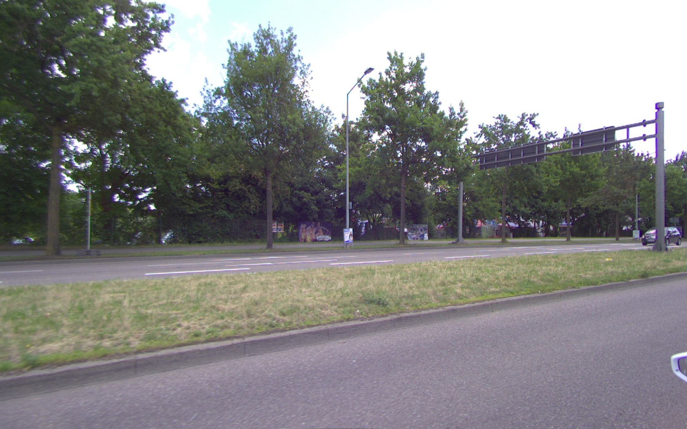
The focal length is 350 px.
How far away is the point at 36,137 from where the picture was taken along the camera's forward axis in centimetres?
1912

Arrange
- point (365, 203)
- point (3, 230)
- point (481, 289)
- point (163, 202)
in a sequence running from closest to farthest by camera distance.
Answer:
1. point (481, 289)
2. point (3, 230)
3. point (163, 202)
4. point (365, 203)

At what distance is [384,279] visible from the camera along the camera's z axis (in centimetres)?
679

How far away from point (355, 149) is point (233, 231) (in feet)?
40.7

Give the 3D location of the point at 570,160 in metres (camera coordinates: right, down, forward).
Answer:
(21.12, -4.80, 32.73)

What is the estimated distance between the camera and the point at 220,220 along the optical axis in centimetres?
2556

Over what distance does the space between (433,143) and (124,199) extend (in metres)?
22.5

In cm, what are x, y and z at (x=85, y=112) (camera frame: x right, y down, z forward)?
(-1120, -425, 1542)

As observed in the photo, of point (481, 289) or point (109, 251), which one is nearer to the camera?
point (481, 289)

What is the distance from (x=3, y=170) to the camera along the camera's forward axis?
731 inches

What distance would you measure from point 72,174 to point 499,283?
27.3 m

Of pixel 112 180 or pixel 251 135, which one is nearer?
pixel 251 135

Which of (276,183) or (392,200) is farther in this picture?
(392,200)

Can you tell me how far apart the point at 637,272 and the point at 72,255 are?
19.0 meters

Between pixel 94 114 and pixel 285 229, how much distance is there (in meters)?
15.8

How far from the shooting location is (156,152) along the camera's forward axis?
65.1 ft

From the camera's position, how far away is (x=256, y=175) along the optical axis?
82.1 ft

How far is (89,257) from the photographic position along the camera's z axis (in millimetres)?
14501

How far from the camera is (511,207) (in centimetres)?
4813

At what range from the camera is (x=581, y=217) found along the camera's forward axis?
52011 mm

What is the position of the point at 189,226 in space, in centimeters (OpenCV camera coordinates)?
(-1021, 77, 2348)

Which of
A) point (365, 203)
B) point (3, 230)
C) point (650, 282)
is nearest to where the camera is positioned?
point (650, 282)

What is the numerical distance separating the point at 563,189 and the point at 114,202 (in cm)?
3811
